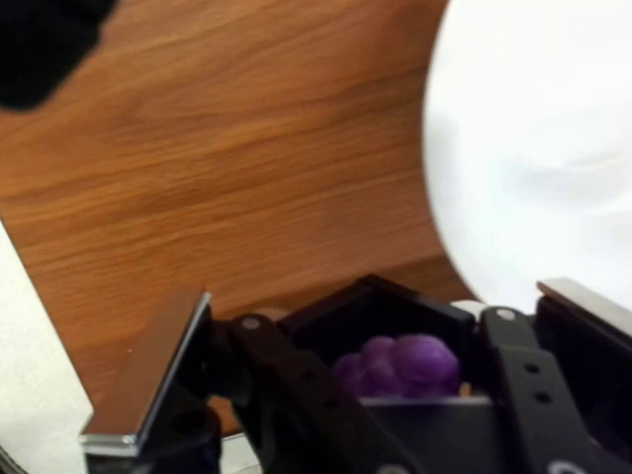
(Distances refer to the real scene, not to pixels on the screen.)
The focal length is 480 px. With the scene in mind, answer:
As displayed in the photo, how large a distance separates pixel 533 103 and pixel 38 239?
9.50 inches

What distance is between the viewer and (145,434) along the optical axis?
0.082m

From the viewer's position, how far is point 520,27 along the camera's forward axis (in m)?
0.204

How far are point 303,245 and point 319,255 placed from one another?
1.0cm

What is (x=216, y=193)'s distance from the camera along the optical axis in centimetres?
23.5

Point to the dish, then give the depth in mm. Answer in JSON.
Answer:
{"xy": [551, 118], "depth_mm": 227}

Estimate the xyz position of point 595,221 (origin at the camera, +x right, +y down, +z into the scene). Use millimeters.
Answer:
(134, -7, 243)

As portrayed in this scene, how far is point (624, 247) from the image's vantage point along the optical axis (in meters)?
0.243

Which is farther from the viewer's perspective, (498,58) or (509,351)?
(498,58)

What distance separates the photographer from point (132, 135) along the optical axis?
0.718 feet

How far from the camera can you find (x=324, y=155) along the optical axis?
9.24 inches

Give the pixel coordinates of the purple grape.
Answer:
(395,365)

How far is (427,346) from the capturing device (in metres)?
0.111

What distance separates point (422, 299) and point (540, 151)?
0.133m

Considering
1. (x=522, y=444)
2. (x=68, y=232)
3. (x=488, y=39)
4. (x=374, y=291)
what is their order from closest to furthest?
(x=522, y=444) < (x=374, y=291) < (x=488, y=39) < (x=68, y=232)

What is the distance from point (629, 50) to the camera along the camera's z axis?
0.725 feet

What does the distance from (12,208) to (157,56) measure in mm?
103

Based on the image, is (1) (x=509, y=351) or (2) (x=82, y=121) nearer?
(1) (x=509, y=351)

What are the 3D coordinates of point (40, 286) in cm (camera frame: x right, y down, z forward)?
(-14.1, 2.5, 23.7)
